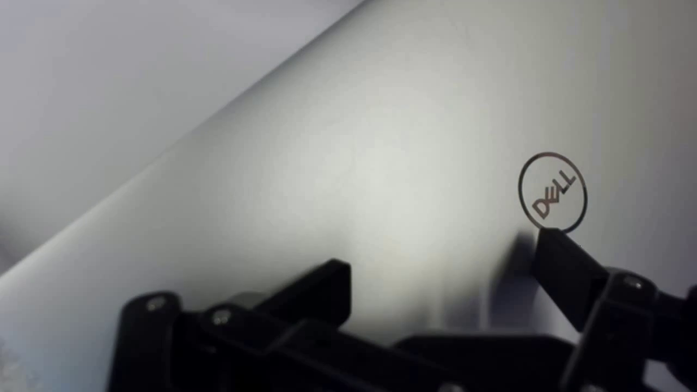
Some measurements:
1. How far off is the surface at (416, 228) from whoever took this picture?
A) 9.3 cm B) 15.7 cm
B
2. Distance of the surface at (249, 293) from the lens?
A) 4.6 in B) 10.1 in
A
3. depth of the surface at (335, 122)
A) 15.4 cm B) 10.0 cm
A
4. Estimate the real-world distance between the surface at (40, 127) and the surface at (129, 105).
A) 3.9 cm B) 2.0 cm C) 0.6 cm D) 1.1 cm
A
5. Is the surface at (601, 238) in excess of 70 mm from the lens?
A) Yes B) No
A
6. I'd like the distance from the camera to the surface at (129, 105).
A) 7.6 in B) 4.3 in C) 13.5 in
A
